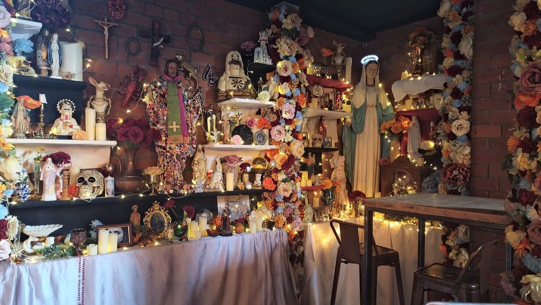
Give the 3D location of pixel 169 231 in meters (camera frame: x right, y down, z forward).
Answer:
(-0.81, 0.62, 2.93)

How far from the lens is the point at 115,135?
289cm

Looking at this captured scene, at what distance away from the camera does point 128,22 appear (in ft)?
9.92

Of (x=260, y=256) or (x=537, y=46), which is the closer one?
(x=537, y=46)

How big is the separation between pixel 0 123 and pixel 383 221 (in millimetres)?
3307

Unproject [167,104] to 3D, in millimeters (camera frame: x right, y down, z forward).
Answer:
(-837, -386, 2998)

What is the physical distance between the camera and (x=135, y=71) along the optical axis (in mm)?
3002

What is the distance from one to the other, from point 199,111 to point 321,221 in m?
1.68

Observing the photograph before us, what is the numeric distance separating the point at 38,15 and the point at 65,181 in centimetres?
115

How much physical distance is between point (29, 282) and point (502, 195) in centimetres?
329

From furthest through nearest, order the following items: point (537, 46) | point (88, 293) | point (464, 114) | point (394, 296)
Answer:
1. point (394, 296)
2. point (464, 114)
3. point (88, 293)
4. point (537, 46)

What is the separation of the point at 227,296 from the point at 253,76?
2036 mm

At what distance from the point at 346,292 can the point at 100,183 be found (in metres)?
2.49

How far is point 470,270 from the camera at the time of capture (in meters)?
2.61

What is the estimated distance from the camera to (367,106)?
4.37 m

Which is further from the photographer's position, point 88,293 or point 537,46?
point 88,293

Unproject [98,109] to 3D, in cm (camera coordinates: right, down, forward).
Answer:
(-127, -32, 274)

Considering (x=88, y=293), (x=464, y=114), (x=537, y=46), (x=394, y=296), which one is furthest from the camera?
(x=394, y=296)

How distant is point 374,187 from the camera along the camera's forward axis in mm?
4332

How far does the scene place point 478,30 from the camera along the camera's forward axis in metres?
2.93

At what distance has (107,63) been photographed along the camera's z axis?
2.92 meters

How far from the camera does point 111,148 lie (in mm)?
2900

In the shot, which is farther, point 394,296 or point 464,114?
point 394,296
